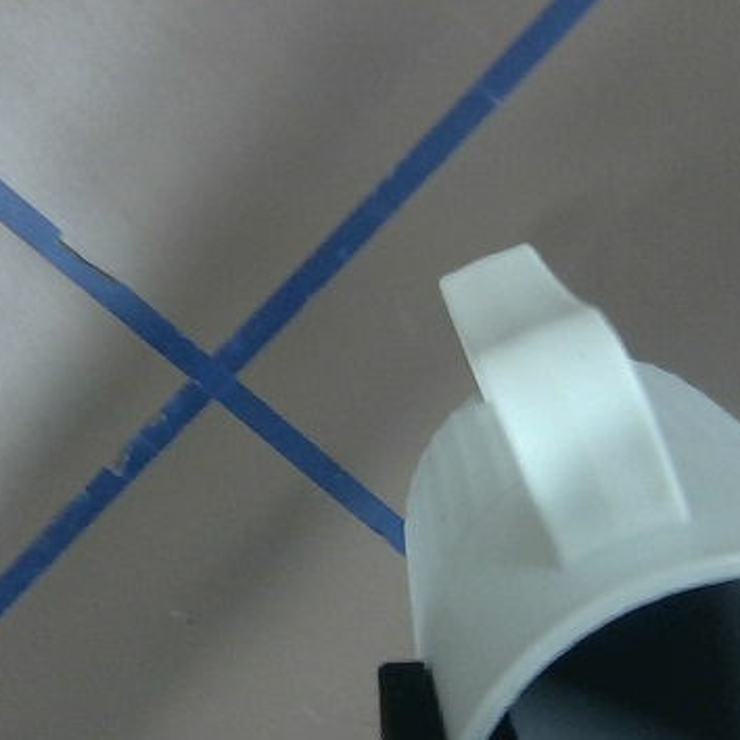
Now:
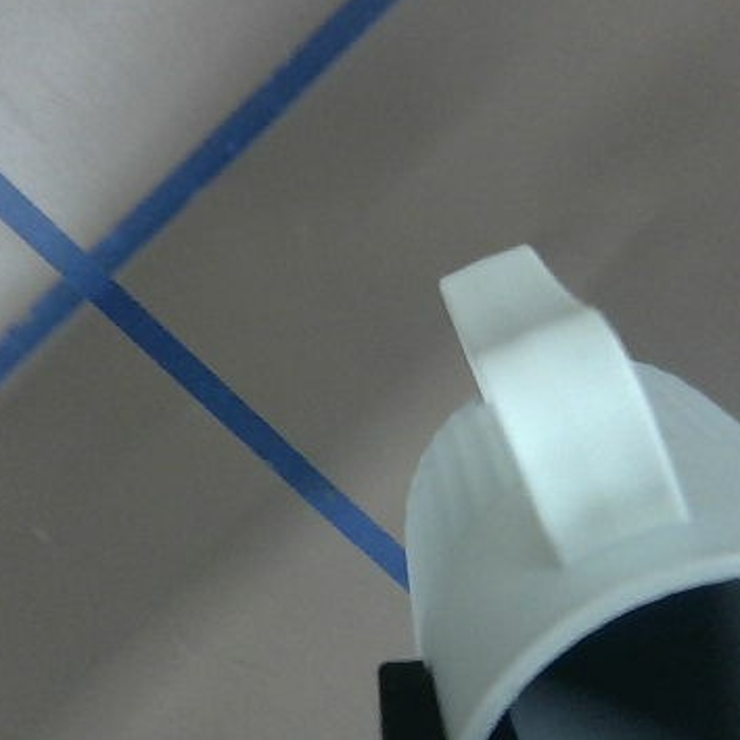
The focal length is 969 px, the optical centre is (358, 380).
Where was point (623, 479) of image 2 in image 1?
moved
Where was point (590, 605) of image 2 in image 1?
moved
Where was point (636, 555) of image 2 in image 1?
moved
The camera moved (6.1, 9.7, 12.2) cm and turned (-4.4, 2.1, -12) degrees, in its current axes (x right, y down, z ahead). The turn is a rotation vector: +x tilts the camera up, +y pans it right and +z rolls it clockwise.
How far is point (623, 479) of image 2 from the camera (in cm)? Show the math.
In image 1: it moved, so can't triangulate
Estimated depth: about 13.5 cm
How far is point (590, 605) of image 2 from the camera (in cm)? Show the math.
In image 1: it moved, so can't triangulate
Estimated depth: about 12.7 cm
